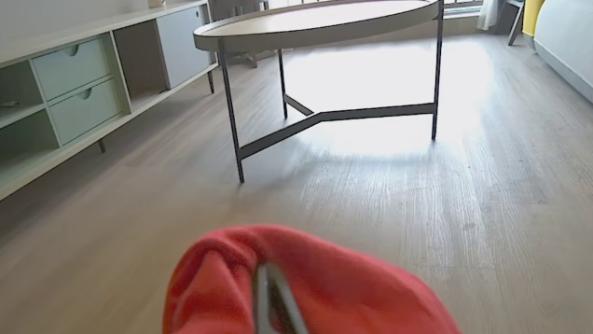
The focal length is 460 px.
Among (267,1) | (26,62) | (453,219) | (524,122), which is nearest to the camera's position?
(453,219)

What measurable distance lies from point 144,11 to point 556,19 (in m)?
1.961

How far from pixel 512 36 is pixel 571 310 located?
2392mm

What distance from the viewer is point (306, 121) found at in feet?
5.456

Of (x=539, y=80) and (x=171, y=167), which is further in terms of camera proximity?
(x=539, y=80)

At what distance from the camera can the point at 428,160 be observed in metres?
1.500

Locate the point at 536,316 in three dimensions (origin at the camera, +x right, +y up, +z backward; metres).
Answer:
(0.427, -0.269, -0.849)

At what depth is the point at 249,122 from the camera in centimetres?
210.5

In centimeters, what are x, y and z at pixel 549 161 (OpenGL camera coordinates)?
(72.0, 1.1, -140.1)

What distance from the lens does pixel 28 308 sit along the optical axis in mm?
1015

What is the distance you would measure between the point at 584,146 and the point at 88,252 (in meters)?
1.483

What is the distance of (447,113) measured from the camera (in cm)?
188.7

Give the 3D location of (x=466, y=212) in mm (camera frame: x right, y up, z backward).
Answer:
(423, -116, -1199)

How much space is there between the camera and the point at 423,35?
3.230 metres

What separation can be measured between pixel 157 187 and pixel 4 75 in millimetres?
615

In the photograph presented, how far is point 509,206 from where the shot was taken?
3.945ft

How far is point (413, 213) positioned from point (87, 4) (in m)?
1.846

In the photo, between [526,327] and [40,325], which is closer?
[526,327]

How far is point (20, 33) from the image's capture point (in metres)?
1.775

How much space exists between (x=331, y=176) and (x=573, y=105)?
0.967 meters

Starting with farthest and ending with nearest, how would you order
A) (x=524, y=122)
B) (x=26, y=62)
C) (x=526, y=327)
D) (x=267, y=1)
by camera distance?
(x=267, y=1) > (x=524, y=122) > (x=26, y=62) > (x=526, y=327)

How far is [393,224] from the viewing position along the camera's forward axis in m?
1.185

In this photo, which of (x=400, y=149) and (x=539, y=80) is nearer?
(x=400, y=149)
